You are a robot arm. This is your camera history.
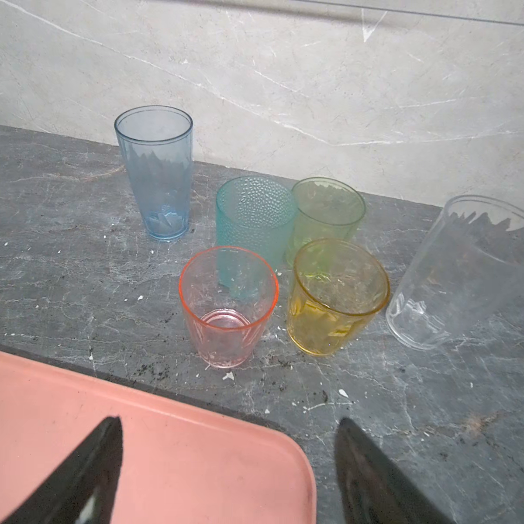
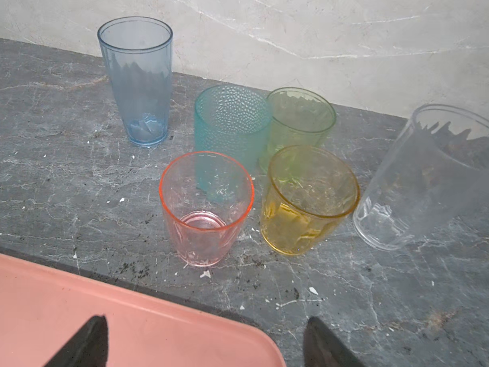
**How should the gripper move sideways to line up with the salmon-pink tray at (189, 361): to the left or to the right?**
Left.

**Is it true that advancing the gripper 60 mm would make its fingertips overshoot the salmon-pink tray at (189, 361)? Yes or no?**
No.

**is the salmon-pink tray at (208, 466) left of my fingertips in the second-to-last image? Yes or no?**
Yes.

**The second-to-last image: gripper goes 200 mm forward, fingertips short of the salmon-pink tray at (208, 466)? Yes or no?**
No.

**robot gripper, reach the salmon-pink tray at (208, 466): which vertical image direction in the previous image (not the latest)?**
Down.

